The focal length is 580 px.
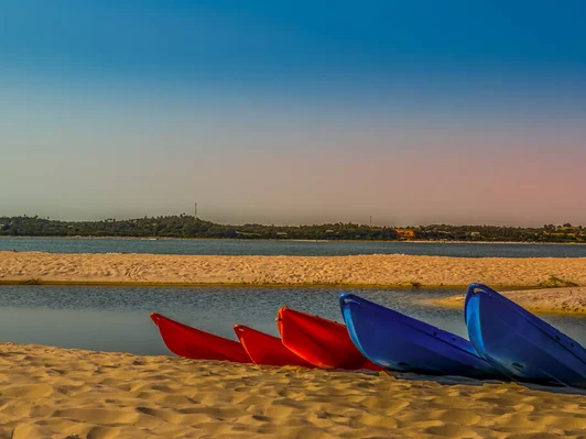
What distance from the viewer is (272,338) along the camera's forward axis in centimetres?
826

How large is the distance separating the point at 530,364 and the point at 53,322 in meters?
10.3

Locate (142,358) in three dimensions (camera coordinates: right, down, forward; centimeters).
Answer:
(-207, 191, 809)

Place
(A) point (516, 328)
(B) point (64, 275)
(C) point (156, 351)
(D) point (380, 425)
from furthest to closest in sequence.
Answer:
(B) point (64, 275) → (C) point (156, 351) → (A) point (516, 328) → (D) point (380, 425)

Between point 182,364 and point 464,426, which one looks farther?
point 182,364

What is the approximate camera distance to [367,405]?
5526mm

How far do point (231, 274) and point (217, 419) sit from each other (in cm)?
1917

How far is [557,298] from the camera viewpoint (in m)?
17.2

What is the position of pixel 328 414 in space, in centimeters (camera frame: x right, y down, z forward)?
(31, 169, 506)

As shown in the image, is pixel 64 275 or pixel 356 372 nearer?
pixel 356 372

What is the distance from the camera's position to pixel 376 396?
586cm

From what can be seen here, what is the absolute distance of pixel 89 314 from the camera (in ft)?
48.8

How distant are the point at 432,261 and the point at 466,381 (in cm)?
2255

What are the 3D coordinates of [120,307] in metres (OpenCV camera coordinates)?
(-4.78, 2.45, 16.31)

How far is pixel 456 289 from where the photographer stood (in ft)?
72.5

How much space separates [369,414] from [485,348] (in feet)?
8.32

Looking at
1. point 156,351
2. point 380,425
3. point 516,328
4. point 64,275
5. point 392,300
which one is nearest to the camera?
point 380,425

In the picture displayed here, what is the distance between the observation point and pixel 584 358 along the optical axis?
7.45 m

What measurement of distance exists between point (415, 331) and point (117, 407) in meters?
3.97

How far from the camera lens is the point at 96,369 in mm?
6951

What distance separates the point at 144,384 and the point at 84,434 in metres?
1.69

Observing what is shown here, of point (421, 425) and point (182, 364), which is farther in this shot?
point (182, 364)

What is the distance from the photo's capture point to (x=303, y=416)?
495 centimetres
